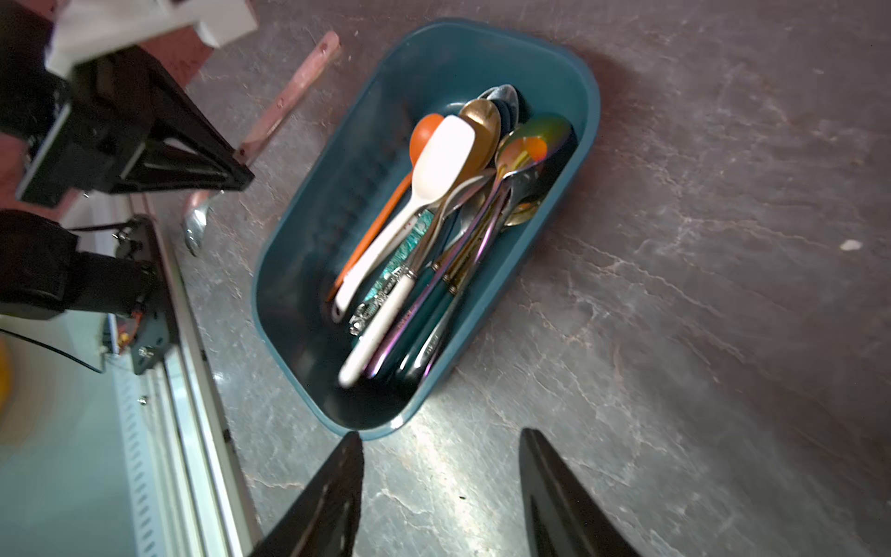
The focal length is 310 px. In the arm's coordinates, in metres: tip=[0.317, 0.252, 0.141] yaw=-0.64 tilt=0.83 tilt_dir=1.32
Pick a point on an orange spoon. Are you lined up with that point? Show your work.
Orange spoon: pixel (431, 120)
Spot straight below the gripper: (516, 409)
Error right in the image ~ -0.047 m
Error up in the image ~ 0.203 m
Image right, in the arm's axes = (cos(yaw), sin(yaw)) = (cos(-0.64), sin(-0.64)) = (0.802, -0.597)
Image up, in the arm's axes = (-sin(yaw), cos(yaw)) = (0.597, 0.802)
Move = error right * image right + error up * image up = -0.047 * (0.802, -0.597) + 0.203 * (0.597, 0.802) = (0.083, 0.191) m
Target = tip + move = (0.317, 0.252) + (0.083, 0.191) = (0.400, 0.443) m
Distance to move = sqrt(0.083**2 + 0.191**2) = 0.208 m
Lined up (within 0.02 m)? 0.208 >= 0.02, so no
